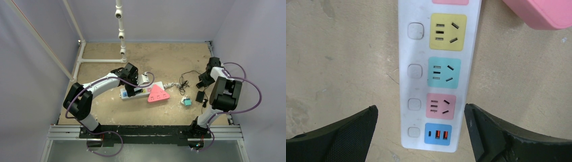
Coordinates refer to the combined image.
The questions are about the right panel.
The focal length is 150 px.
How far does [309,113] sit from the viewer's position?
234 millimetres

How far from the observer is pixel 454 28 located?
0.14 meters

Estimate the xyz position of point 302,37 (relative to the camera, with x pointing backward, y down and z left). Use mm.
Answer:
(-188, -58, 169)

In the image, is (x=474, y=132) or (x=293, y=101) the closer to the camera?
(x=474, y=132)

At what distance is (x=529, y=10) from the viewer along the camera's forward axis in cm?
10.9

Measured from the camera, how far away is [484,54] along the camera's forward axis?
0.577ft

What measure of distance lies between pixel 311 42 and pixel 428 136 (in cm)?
19.8

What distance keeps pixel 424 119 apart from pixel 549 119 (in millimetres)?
175

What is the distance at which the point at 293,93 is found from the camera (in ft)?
0.73

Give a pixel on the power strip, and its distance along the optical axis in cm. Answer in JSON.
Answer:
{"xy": [405, 84], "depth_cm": 16.6}

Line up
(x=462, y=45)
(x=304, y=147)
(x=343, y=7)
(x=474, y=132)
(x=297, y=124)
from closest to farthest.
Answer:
(x=304, y=147)
(x=474, y=132)
(x=462, y=45)
(x=343, y=7)
(x=297, y=124)

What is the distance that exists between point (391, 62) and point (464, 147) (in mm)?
174

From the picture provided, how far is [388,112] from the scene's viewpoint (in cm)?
21.9

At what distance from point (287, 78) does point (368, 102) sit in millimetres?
124

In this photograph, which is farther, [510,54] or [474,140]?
[510,54]

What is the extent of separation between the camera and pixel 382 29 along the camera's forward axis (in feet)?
0.57

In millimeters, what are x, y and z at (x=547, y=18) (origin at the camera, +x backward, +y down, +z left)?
(-106, -47, -86)

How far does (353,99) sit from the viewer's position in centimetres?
21.6
